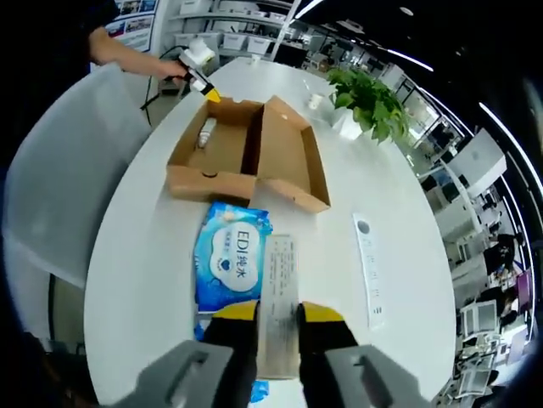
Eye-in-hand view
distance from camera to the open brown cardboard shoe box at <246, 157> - 41 cm.
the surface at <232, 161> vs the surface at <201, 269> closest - The surface at <201, 269>.
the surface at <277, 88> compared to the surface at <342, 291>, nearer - The surface at <342, 291>.
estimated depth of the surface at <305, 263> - 32 cm.
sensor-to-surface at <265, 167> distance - 30 cm.
